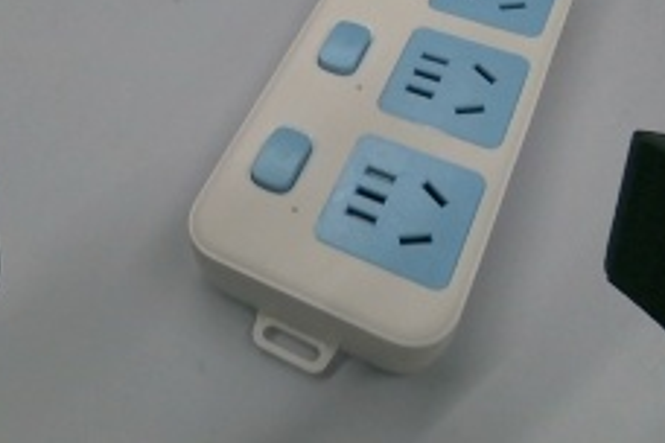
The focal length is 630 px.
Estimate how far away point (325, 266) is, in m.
0.154
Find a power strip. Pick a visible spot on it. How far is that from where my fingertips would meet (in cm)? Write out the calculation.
Where the fingertips would meet: pixel (311, 182), depth ~ 11.2 cm
Power strip: pixel (395, 103), depth ~ 17.8 cm
Ahead = object depth - fingertip depth = 17.8 - 11.2 = 6.6 cm
Right of the fingertips ~ 3.0 cm
Down from the fingertips ~ -1.8 cm
Distance = sqrt(ahead**2 + right**2 + down**2) = sqrt(6.6**2 + 3.0**2 + (-1.8)**2) = 7.5 cm
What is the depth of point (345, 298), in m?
0.149
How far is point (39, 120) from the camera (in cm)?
22.3
